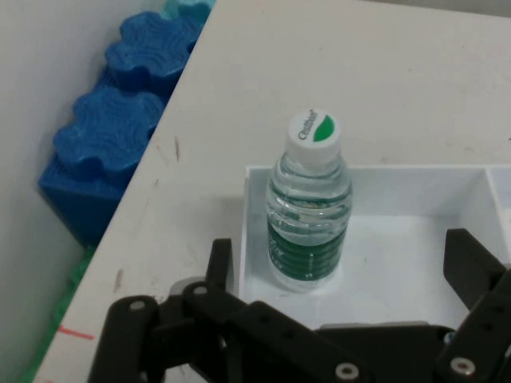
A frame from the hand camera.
Please compute the straight-line distance between the box located at (x=383, y=263) and the bottle located at (x=310, y=203). -> Estimated: 15.7 centimeters.
How wide should I open the fingers to get around the bottle? -> Somewhere near 5.6 centimeters.
Which one's nearer, the box or the bottle? -> The bottle is closer to the camera.
